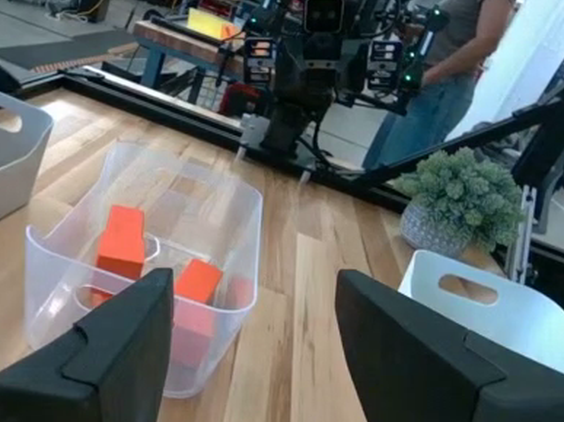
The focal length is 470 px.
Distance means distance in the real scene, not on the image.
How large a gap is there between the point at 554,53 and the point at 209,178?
347.8 cm

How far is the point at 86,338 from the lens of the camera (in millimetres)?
67

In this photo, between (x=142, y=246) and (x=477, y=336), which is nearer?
(x=477, y=336)

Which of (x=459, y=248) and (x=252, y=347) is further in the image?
(x=459, y=248)

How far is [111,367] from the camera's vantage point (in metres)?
0.06

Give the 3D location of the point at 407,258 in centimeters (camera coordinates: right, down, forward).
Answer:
(15.8, 6.1, 63.1)

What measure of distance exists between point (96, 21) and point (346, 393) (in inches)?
166.50

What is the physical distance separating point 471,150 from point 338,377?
0.42 meters

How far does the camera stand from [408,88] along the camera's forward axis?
554mm

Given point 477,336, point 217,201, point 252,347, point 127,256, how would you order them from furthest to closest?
point 217,201 → point 252,347 → point 127,256 → point 477,336

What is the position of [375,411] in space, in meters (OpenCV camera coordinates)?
(0.017, 0.037, 0.090)

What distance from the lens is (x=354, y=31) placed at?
1.881 ft

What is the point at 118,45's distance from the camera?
3.58 meters

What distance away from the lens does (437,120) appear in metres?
1.90

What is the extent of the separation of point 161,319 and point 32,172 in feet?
1.19

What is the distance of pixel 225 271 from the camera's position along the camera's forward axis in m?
0.43

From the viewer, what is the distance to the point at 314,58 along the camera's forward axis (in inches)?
22.63

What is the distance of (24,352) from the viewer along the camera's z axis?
270 millimetres

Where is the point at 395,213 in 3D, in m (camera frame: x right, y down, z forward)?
(0.174, 0.003, 0.766)

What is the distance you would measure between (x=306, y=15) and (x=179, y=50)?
106.3 cm

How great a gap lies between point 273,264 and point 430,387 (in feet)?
1.36

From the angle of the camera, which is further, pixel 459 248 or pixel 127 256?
pixel 459 248

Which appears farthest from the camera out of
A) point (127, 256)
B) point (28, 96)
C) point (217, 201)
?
point (28, 96)
